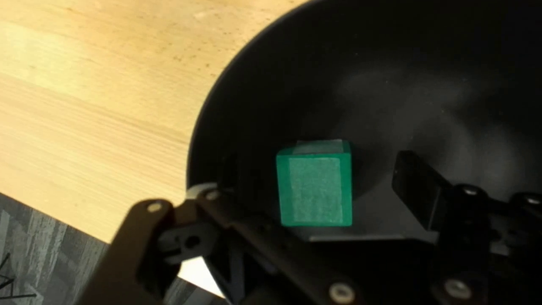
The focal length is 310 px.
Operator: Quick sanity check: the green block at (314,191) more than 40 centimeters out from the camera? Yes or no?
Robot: no
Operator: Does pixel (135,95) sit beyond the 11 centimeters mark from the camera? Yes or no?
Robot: yes
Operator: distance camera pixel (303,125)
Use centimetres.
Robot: It's roughly 17.9 centimeters from the lens.
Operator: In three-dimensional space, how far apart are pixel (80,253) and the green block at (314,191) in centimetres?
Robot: About 203.6 centimeters apart.
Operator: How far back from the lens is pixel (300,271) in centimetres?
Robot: It's roughly 7.2 centimeters from the lens.
